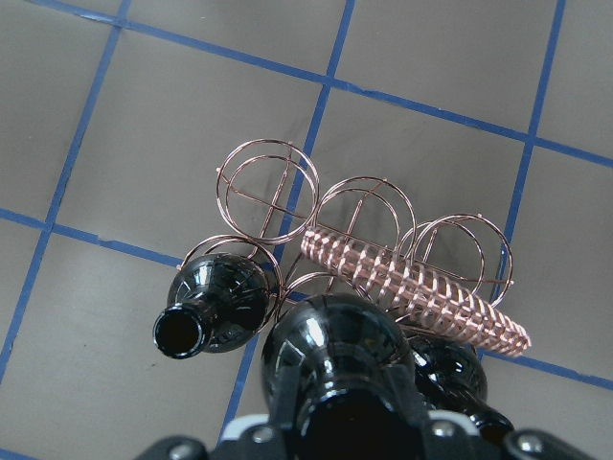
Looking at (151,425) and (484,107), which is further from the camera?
(484,107)

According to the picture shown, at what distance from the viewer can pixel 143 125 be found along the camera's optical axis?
0.487 metres

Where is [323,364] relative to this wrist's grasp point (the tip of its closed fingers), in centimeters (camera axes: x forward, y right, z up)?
(-0.5, -0.7, 1.2)

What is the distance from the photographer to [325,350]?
16.9 cm

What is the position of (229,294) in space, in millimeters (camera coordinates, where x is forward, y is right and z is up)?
(296, -55, -45)

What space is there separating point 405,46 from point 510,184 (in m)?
0.196

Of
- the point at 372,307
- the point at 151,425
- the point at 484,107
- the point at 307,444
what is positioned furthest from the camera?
the point at 484,107

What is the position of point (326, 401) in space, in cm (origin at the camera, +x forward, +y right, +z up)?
(12.5, 0.4, -4.9)

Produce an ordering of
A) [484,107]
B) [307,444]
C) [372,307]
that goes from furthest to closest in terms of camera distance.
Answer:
[484,107] > [372,307] > [307,444]

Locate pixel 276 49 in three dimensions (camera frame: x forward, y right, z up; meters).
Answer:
(0.498, -0.040, 0.200)

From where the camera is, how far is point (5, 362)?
0.465m

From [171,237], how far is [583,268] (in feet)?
1.489

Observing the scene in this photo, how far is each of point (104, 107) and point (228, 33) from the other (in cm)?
16.0

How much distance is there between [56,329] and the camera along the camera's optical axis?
46.9 cm

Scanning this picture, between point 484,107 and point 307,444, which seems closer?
point 307,444

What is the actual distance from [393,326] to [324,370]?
2.40 inches

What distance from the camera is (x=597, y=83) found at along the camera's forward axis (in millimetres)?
504

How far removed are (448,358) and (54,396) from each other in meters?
0.407

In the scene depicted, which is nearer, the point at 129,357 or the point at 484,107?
the point at 129,357

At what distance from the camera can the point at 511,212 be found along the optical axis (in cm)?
49.1

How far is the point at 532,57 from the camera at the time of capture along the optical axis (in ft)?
1.656

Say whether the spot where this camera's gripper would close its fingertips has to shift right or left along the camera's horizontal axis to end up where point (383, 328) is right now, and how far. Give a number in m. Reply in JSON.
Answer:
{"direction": "right", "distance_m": 0.020}

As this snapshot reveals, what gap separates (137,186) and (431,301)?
404mm

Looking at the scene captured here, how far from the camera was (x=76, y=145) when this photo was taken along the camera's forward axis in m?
0.483

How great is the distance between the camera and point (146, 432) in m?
0.464

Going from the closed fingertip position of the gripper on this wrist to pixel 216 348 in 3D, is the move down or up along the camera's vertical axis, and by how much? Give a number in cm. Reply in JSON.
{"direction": "down", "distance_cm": 2.4}

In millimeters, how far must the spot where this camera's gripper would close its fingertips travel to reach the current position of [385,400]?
35
